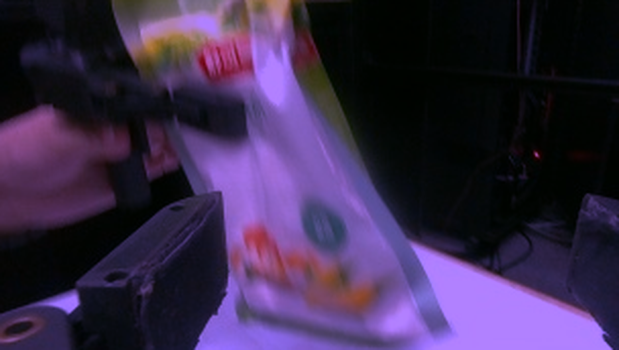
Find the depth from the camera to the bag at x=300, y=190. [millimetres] 205 mm
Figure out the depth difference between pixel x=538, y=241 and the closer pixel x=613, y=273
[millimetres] 1804 mm
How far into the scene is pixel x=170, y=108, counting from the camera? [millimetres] 234 mm
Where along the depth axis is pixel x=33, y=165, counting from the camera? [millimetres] 291 mm
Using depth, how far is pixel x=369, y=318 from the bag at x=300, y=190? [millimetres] 69 mm
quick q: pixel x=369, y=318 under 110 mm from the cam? no
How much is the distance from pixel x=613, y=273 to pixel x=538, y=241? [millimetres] 2068 mm
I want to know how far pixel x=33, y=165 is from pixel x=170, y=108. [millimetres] 119 mm
